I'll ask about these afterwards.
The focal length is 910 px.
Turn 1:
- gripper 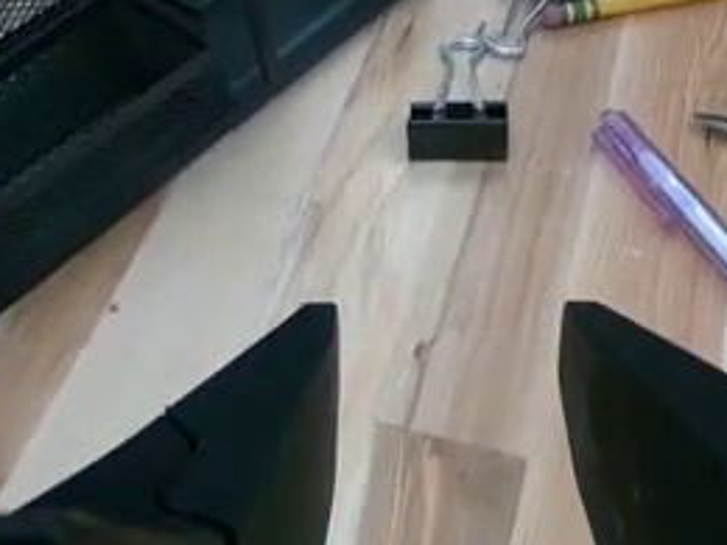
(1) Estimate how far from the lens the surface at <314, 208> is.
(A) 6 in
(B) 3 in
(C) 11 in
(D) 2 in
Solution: (C) 11 in
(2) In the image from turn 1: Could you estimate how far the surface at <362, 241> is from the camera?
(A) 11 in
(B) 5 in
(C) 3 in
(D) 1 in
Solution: (A) 11 in
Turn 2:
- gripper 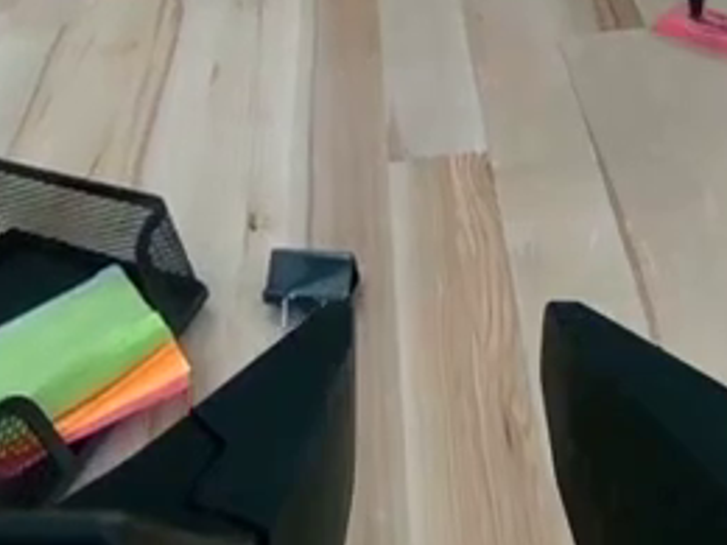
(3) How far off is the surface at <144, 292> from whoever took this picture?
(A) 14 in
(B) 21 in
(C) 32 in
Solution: (A) 14 in
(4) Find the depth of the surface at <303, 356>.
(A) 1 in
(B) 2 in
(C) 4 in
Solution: (C) 4 in
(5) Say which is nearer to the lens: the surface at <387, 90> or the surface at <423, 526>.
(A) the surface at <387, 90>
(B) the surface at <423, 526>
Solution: (B) the surface at <423, 526>
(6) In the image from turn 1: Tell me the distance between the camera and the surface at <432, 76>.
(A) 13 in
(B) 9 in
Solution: (A) 13 in
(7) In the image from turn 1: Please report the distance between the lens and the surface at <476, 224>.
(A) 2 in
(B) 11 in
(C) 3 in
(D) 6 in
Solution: (B) 11 in
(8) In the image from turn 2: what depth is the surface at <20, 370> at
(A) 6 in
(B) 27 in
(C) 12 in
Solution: (C) 12 in
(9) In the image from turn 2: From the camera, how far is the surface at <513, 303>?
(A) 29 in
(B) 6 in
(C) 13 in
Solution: (C) 13 in
